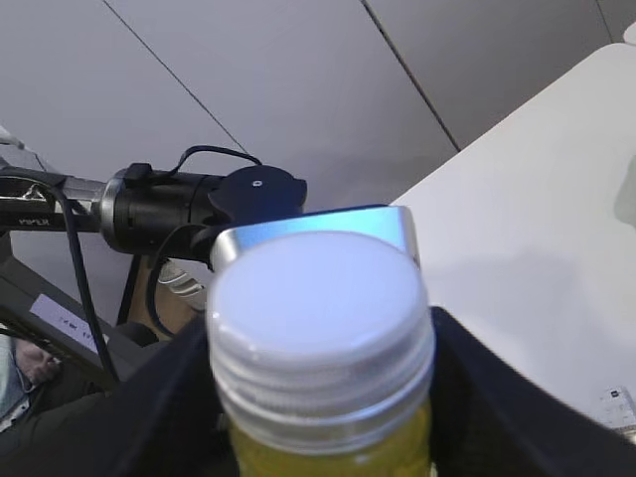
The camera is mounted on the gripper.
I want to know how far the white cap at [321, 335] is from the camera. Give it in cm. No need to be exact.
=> Approximately 8 cm.
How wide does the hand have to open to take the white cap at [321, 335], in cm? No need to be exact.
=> 4 cm, roughly.
